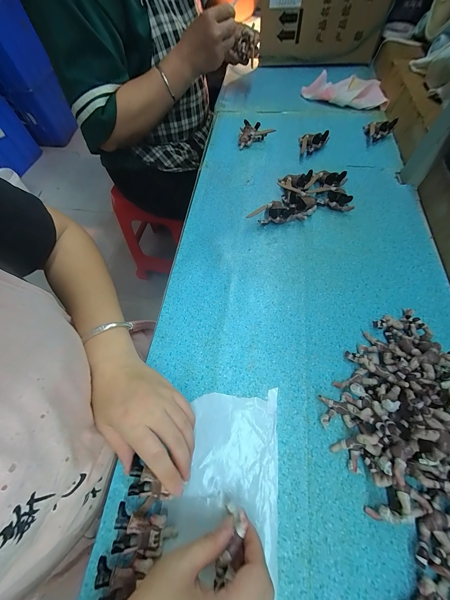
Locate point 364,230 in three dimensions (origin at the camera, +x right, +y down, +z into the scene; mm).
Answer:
(238, -119, 384)

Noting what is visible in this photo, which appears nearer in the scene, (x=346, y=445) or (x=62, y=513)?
(x=62, y=513)

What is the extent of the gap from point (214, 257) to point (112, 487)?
0.318m

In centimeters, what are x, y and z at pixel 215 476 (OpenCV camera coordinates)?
(-1.0, 19.3, 24.5)

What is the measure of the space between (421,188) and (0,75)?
2.057 meters

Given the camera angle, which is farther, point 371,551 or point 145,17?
point 145,17

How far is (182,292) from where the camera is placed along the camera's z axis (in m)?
0.348

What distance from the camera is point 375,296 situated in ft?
1.078

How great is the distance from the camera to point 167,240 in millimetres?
1229

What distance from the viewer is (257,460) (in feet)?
0.819

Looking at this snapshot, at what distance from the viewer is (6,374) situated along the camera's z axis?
0.154 metres

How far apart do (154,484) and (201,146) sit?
738 mm

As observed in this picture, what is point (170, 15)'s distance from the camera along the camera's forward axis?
424mm

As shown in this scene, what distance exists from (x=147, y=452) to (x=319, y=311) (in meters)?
0.266

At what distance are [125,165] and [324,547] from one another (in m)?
0.844

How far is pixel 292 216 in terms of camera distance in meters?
0.387

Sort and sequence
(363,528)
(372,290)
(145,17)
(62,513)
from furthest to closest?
(145,17)
(372,290)
(363,528)
(62,513)

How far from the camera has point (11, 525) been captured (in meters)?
0.146

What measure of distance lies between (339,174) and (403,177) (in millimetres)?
136

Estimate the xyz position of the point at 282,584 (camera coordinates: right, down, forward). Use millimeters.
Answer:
(53, 262, 207)

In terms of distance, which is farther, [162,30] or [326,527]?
[162,30]

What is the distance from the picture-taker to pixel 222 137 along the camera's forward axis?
0.515 meters

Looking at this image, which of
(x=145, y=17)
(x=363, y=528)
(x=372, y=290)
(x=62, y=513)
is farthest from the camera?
(x=145, y=17)
